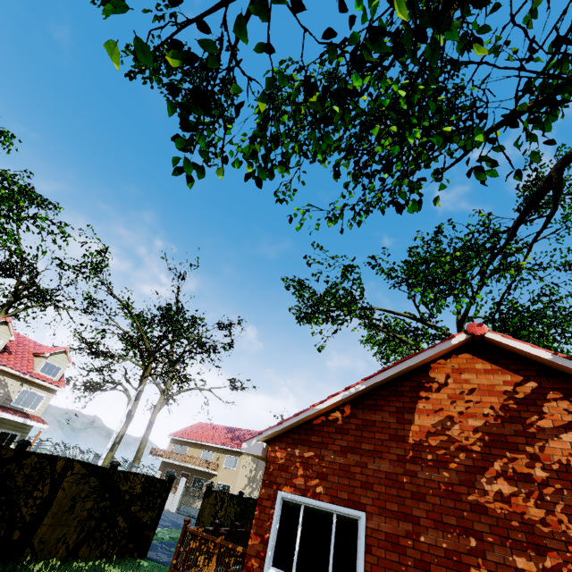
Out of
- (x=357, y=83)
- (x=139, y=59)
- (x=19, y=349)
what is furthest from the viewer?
(x=19, y=349)

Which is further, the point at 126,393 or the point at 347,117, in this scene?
the point at 126,393

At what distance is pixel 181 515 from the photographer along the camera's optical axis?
24688 mm

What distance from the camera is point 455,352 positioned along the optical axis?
6984mm

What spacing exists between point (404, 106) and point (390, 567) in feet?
28.0

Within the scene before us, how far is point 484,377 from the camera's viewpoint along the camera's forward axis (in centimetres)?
641

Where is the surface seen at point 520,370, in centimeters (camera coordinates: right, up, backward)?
(510, -184, -622)

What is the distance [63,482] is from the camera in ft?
28.3

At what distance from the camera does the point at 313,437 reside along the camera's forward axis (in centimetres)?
712

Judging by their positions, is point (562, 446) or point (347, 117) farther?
point (562, 446)

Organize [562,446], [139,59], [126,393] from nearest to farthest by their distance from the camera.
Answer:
[139,59]
[562,446]
[126,393]

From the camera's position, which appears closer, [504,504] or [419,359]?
[504,504]

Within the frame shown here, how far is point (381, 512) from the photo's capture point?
572cm

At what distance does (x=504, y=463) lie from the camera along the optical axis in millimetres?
5426

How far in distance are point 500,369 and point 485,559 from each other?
3.46 m

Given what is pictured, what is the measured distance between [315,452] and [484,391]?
4.08 m

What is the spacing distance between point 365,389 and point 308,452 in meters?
2.07

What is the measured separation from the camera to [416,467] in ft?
19.4

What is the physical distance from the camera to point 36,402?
938 inches

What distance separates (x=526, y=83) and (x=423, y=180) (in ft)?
3.12

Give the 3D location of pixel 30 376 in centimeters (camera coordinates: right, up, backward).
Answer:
(-2074, -737, -2325)

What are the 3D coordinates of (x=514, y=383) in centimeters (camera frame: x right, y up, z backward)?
(489, -209, -612)

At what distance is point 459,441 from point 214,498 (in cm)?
1297
